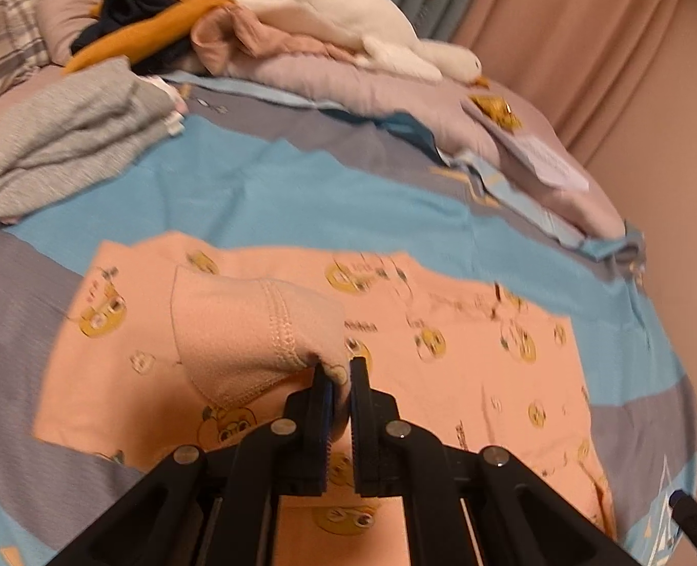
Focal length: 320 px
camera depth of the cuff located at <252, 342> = 0.112 meters
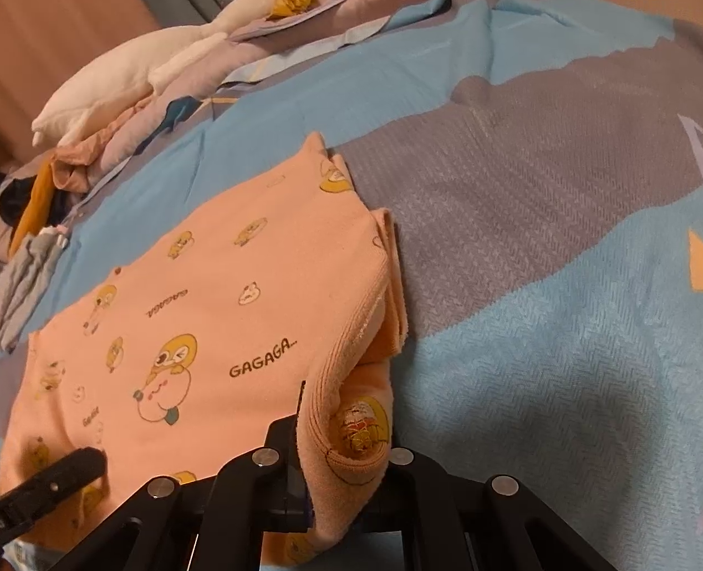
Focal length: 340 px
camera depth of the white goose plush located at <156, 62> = 0.601 meters
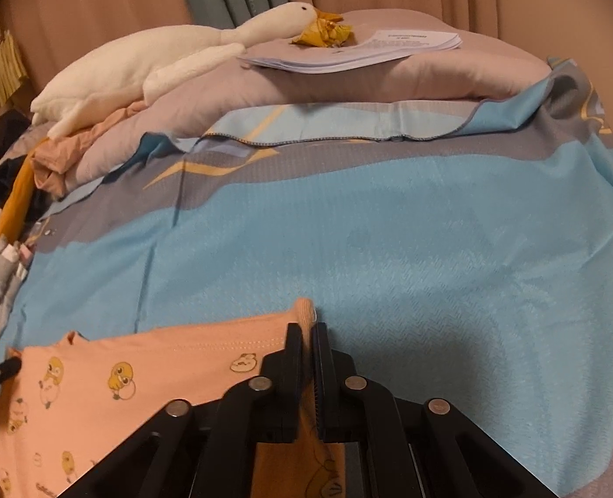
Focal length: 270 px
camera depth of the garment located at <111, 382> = 0.120 meters
